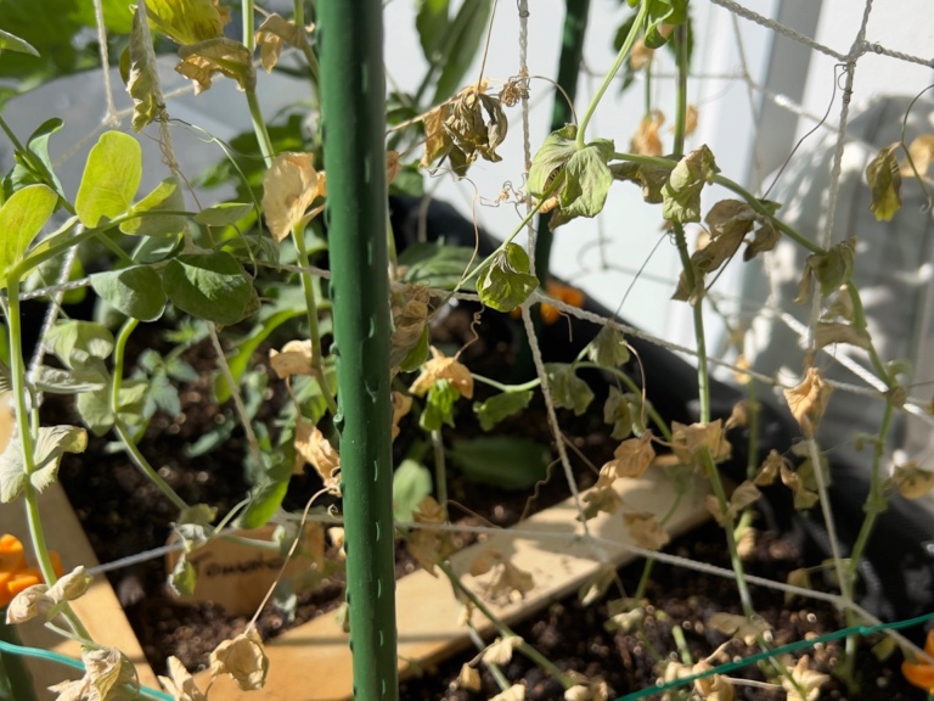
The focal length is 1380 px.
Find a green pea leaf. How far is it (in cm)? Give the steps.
Location: (502, 460)
Edges: (449, 455), (547, 465)
Size in the image = sqrt((547 - 449)^2 + (465 - 455)^2) = 99 px
Physical size ≈ 4.4 cm
Distance from the camera = focal length * physical size / size in the image = 1380 * 4.4 / 99 = 61.3 cm
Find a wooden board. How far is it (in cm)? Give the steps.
Location: (435, 601)
Edges: (212, 699), (705, 489)
Size in the image = sqrt((705 - 212)^2 + (699 - 489)^2) = 536 px
Physical size ≈ 21.2 cm
Distance from the camera = focal length * physical size / size in the image = 1380 * 21.2 / 536 = 54.6 cm
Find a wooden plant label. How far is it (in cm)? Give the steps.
Location: (232, 571)
Edges: (168, 573), (296, 558)
Size in the image = sqrt((296 - 168)^2 + (573 - 558)^2) = 129 px
Physical size ≈ 5.1 cm
Distance from the camera = focal length * physical size / size in the image = 1380 * 5.1 / 129 = 54.6 cm
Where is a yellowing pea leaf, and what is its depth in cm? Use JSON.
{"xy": [11, 236], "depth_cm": 37.3}
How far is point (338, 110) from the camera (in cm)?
33.0
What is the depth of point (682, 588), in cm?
57.0
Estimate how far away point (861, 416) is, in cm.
63.9
